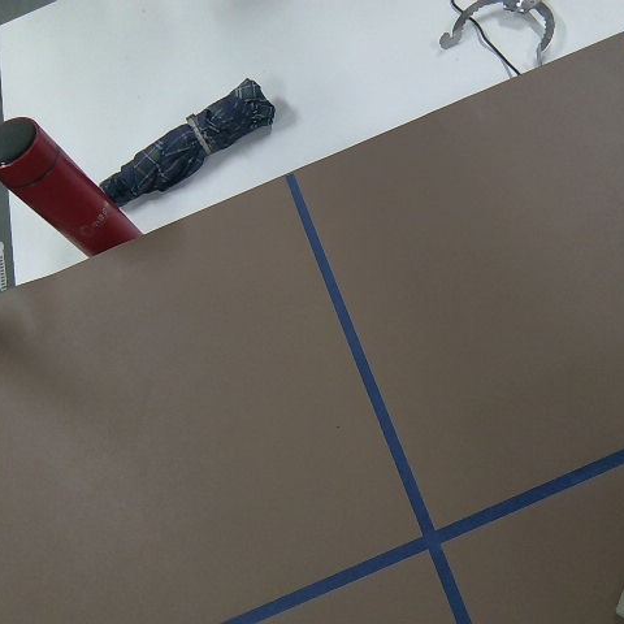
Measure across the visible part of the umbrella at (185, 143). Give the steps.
Real size ≈ 5.5 cm
Endpoints: (175, 128), (199, 165)
Size in pixels = √((199 − 175)² + (165 − 128)²) = 44 px
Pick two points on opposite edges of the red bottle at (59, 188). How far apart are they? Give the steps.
Real size ≈ 6.1 cm
Endpoints: (36, 213), (79, 169)
Size in pixels = √((79 − 36)² + (213 − 169)²) = 62 px
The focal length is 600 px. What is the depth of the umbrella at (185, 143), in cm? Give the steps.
Distance = focal length × real size / size in pixels = 600 × 5.5 / 44 = 75.0 cm
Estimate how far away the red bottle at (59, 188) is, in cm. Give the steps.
Distance = focal length × real size / size in pixels = 600 × 6.1 / 62 = 59.0 cm
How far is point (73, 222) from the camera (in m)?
0.632
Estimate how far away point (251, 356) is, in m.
0.562
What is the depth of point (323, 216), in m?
0.618
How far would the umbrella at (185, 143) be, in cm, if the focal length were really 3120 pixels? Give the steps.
Distance = focal length × real size / size in pixels = 3120 × 5.5 / 44 = 390.0 cm
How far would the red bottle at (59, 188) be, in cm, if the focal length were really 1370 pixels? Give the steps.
Distance = focal length × real size / size in pixels = 1370 × 6.1 / 62 = 134.8 cm
